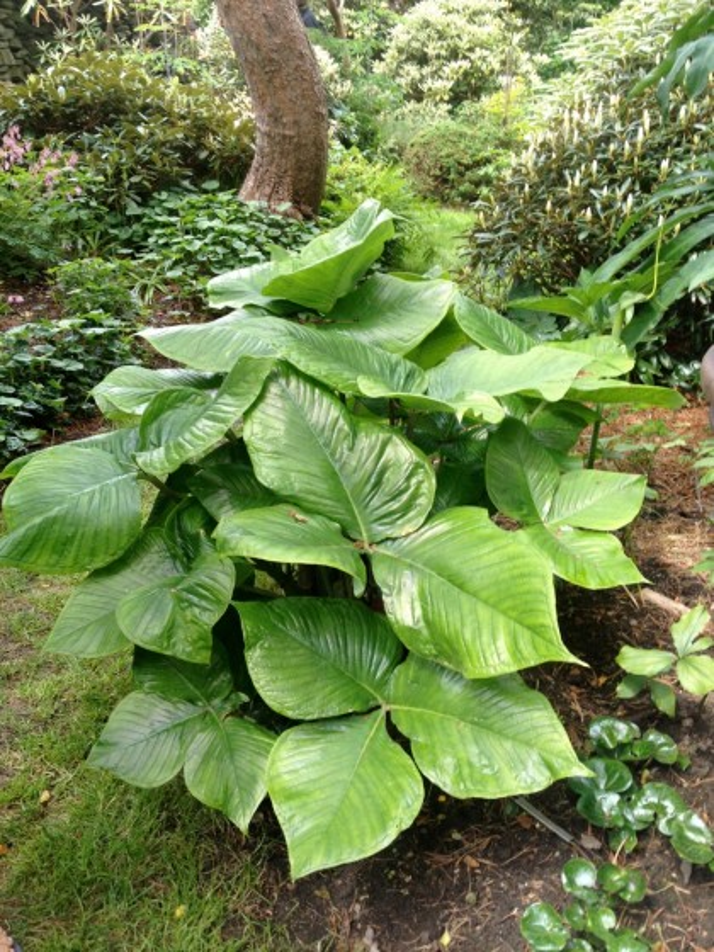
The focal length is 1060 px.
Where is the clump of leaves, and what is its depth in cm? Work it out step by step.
Location: (587, 912)
Edge pixels: (526, 939), (646, 884)
Size in the image = √((646 − 526)² + (939 − 884)²) = 132 px
True size ≈ 17.9 cm
Depth = focal length × true size / size in the image = 1060 × 17.9 / 132 = 143.7 cm
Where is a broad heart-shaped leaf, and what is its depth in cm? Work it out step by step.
Location: (470, 595)
Edge pixels: (383, 543), (578, 662)
Size in the image = √((578 − 383)² + (662 − 543)²) = 228 px
True size ≈ 31.2 cm
Depth = focal length × true size / size in the image = 1060 × 31.2 / 228 = 145.1 cm
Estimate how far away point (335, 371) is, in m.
1.611
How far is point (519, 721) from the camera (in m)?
1.439
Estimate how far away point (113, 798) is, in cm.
179.4
